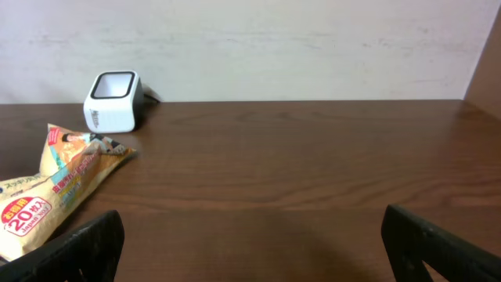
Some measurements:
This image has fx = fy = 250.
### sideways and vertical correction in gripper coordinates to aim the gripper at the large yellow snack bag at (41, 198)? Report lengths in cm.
21.9 centimetres to the left, then 9.5 centimetres down

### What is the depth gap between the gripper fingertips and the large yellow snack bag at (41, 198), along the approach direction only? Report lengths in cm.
about 14.1 centimetres

